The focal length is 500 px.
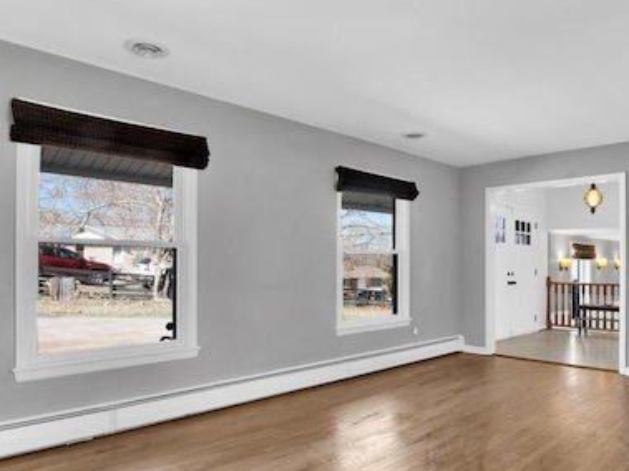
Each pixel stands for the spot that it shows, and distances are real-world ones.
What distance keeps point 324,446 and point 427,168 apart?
13.8 feet

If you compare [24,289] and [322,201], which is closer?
[24,289]

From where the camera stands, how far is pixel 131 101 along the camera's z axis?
4.13 m

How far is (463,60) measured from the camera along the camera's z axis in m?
3.43

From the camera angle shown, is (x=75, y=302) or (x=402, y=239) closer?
(x=75, y=302)

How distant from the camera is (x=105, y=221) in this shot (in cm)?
401

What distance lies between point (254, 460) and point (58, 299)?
5.83ft

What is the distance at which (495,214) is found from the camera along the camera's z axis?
739cm

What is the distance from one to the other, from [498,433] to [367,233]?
117 inches

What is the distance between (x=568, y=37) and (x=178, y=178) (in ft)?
10.1

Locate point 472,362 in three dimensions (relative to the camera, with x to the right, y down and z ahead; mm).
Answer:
(2006, 1615, 6008)

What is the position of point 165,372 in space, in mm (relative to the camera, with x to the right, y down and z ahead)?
(-1143, 1087, 4089)

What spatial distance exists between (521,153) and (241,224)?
3.64 m

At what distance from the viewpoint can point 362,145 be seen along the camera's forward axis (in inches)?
226

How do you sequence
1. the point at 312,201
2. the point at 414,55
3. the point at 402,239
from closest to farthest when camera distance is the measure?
the point at 414,55
the point at 312,201
the point at 402,239

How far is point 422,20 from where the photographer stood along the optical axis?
2.95 meters

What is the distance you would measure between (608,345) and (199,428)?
20.0ft

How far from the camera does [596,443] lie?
3.04 metres

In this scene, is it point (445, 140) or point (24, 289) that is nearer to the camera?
point (24, 289)

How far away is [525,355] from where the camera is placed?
6.29m

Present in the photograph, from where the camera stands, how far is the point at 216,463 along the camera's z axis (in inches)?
123

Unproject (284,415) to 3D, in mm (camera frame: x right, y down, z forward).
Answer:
(-231, 1484, 4085)

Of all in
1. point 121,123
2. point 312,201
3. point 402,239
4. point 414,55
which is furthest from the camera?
point 402,239
